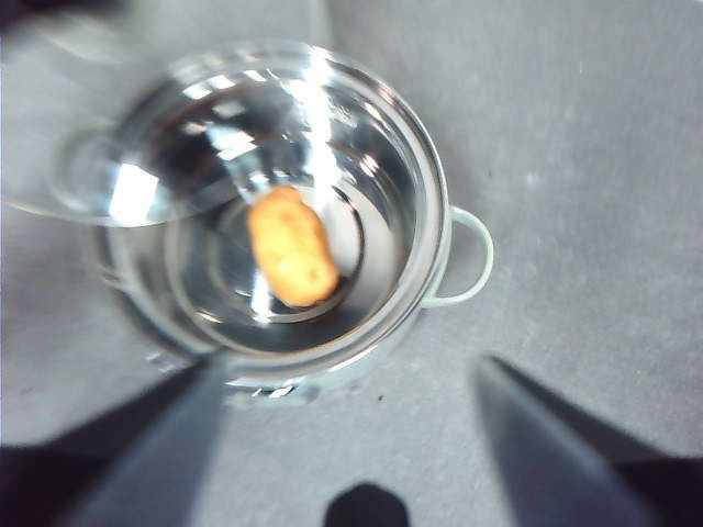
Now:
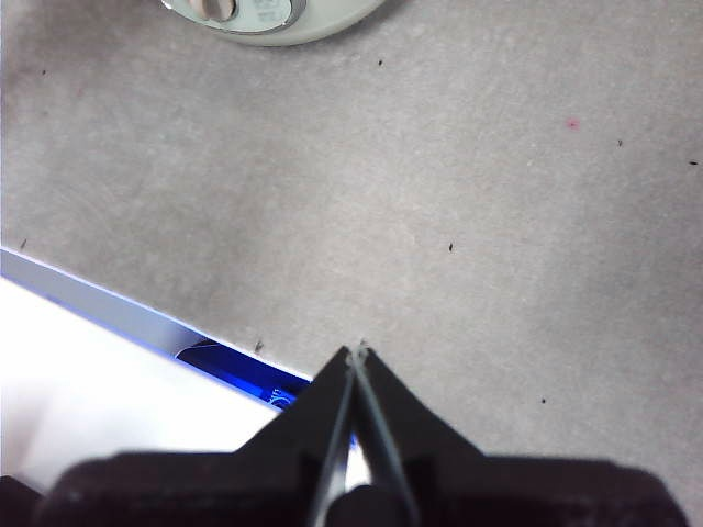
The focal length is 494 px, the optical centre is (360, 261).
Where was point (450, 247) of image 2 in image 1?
out of view
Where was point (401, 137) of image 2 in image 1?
[403, 482]
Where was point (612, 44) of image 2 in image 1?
[589, 392]
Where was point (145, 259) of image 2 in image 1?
out of view
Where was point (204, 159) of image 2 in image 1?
[204, 502]
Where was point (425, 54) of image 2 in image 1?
[423, 391]
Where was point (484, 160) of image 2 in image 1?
[482, 510]
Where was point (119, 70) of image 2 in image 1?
[112, 395]
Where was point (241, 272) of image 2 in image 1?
out of view
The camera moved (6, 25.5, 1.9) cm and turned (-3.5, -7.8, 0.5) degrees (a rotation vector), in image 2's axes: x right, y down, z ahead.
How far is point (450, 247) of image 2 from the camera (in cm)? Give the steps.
Same point in image 1: out of view, so can't triangulate
Depth: about 37.2 cm
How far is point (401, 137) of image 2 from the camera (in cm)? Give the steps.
Same point in image 1: (403, 482)
Lens distortion: small
With the camera's turn undone = (403, 482) rotated by (3.5, 7.8, -0.5) degrees = (472, 450)
Parallax in y = 450 - 137 = 313 px
Pixels from centre = 450 - 261 = 189 px
Depth = (focal length * move down - pixels from centre * move ahead) / parallax = (494 * 25.5 - 189 * 1.9) / 313 = (12597 - 359.1) / 313 = 12237.9 / 313 = 39.1 cm
